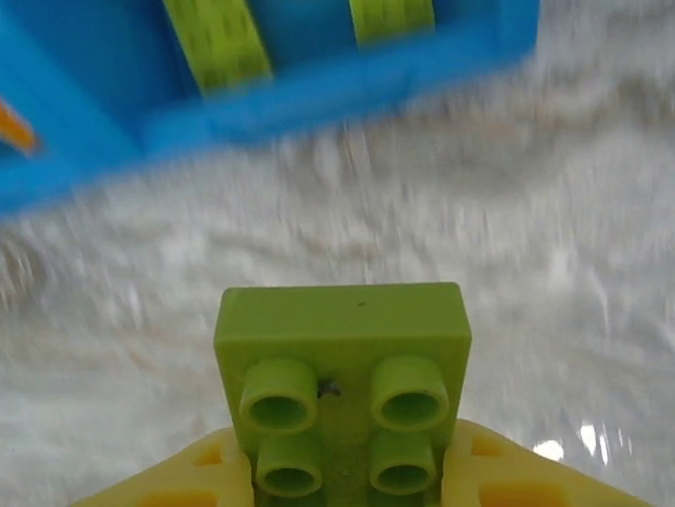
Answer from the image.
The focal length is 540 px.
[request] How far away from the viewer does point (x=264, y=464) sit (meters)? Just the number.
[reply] 0.076
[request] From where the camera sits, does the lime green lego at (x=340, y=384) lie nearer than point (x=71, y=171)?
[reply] yep
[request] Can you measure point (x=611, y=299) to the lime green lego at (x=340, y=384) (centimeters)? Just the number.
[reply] 19.6
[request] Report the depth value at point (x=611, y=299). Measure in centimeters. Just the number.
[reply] 23.1
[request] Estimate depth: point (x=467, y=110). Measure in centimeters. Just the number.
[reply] 23.2
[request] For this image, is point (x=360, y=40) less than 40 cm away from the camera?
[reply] yep
